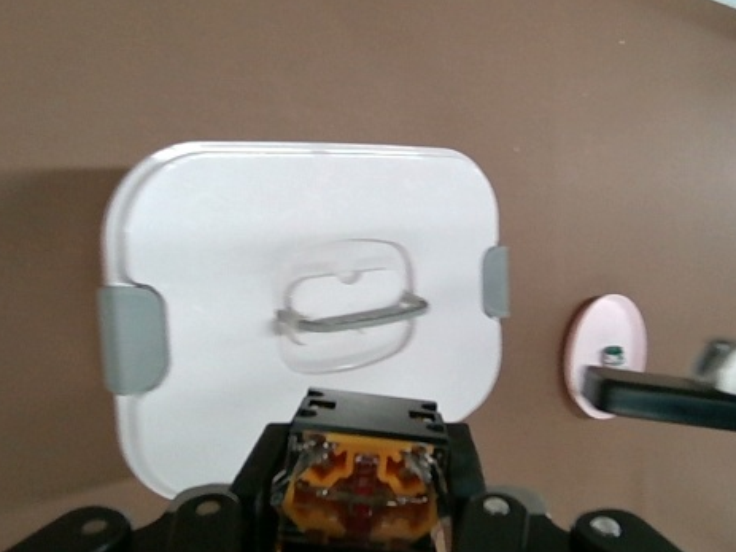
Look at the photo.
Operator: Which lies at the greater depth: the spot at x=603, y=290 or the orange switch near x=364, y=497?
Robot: the spot at x=603, y=290
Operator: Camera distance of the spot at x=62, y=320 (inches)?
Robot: roughly 19.6 in
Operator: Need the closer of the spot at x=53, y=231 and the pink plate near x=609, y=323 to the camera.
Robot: the spot at x=53, y=231
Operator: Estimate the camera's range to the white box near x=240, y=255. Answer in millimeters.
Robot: roughly 415 mm
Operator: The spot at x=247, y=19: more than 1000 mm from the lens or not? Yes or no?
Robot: no
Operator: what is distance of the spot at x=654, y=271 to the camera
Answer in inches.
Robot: roughly 38.7 in
